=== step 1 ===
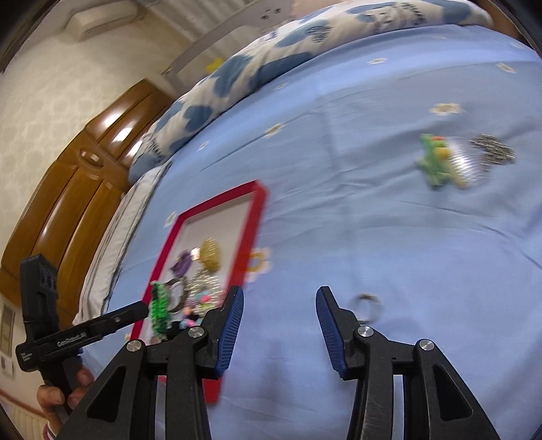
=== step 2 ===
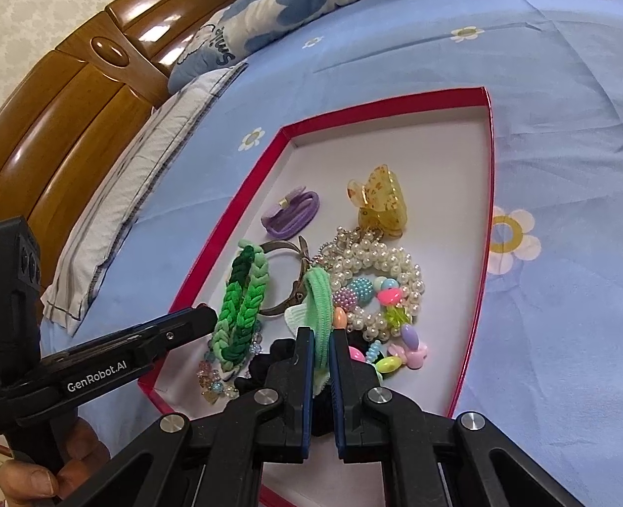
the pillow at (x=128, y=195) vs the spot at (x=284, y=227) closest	the spot at (x=284, y=227)
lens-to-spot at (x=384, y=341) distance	14.3 cm
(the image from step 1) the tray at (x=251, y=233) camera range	26.4 cm
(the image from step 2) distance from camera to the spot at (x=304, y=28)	63.2 cm
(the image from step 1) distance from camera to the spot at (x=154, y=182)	78.0 cm
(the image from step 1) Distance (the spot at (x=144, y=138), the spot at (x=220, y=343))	124.9 cm
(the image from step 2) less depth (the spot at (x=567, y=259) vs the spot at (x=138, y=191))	the spot at (x=567, y=259)
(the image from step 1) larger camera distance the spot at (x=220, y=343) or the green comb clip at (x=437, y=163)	the green comb clip at (x=437, y=163)
